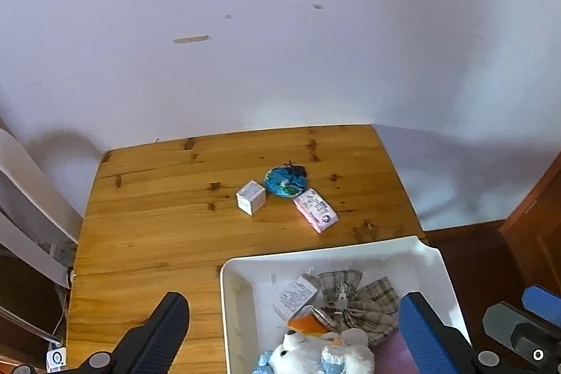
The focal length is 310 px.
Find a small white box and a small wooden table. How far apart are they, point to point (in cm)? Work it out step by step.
Small white box: pixel (250, 197), depth ≈ 51.3 cm
Small wooden table: pixel (170, 240), depth ≈ 48.5 cm
Gap in the image plane ≈ 15.2 cm
Depth gap = 51.3 - 48.5 = 2.8 cm
Total distance = sqrt(gap in the image plane^2 + depth gap^2) = sqrt(15.2^2 + 2.8^2) = 15.5 cm
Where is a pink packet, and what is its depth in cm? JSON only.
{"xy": [316, 211], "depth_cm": 50.8}
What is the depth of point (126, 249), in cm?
46.8
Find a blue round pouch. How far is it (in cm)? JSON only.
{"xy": [286, 182], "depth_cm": 53.6}
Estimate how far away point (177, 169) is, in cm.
58.1
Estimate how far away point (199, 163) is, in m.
0.592
